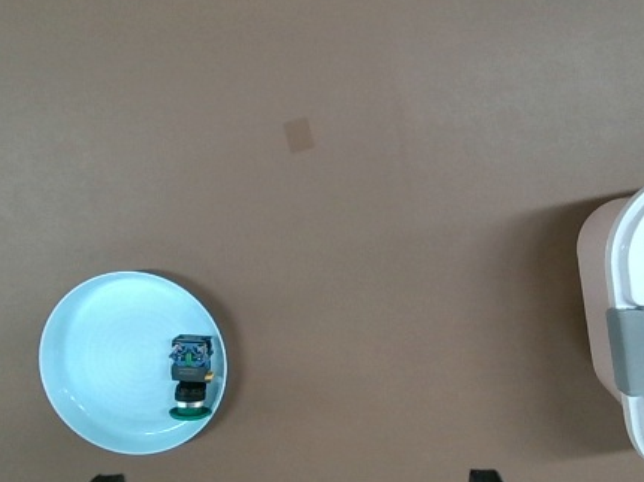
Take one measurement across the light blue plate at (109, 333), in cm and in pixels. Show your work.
Actual size: about 18.2 cm
Opposite edges: (132, 272), (132, 454)
Size in the image = 454 - 272 = 182 px
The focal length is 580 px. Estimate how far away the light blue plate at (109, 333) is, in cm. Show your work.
Depth = focal length * actual size / size in the image = 580 * 18.2 / 182 = 58.0 cm
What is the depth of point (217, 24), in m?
0.542
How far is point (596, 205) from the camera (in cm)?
55.1
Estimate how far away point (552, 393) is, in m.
0.572
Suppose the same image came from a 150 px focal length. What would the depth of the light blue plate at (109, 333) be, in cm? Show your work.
Depth = focal length * actual size / size in the image = 150 * 18.2 / 182 = 15.0 cm
